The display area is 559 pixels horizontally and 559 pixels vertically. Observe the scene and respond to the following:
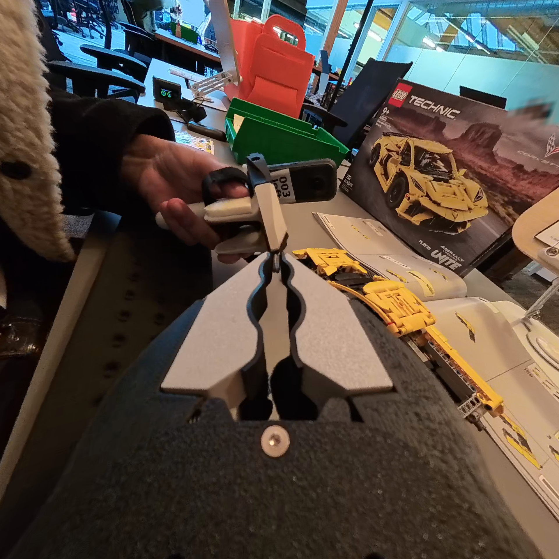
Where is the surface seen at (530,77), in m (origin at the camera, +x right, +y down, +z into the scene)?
(3.265, -2.623, 3.046)

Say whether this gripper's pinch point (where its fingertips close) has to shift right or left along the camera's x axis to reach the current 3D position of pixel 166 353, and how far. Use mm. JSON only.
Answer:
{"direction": "left", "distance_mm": 34}

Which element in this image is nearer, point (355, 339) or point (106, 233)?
point (355, 339)

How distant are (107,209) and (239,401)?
0.934ft

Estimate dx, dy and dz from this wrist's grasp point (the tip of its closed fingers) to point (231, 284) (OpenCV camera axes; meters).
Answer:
(-0.021, 0.017, -0.048)

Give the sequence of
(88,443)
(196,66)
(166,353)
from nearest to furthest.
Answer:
(88,443), (166,353), (196,66)

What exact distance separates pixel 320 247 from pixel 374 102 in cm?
117.4

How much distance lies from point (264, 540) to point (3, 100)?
9.18 inches

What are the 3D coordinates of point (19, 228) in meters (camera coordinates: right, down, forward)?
(-0.207, -0.040, 0.186)

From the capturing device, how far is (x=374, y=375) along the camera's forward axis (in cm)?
6.7

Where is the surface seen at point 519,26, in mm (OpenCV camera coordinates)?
(3303, -3483, 3231)

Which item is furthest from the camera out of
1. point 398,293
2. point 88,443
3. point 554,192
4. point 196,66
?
point 196,66

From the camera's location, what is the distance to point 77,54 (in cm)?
289.4

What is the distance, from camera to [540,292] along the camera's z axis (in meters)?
2.517

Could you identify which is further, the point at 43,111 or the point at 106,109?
the point at 106,109

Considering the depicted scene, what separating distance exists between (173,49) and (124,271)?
3385 millimetres

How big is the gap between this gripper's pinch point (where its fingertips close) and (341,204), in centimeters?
50.3

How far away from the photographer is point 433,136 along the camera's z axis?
0.474m

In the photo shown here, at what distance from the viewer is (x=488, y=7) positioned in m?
3.386

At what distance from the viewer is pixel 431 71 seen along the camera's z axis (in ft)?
13.006

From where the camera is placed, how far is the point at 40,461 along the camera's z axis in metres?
0.114

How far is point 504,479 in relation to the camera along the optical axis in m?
0.211

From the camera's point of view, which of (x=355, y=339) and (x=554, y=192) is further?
(x=554, y=192)

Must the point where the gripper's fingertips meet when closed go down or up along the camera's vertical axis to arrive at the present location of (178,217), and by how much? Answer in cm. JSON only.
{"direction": "up", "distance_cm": 4.0}

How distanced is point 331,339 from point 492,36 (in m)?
5.830

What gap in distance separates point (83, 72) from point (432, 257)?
1052 millimetres

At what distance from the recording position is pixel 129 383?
0.214 feet
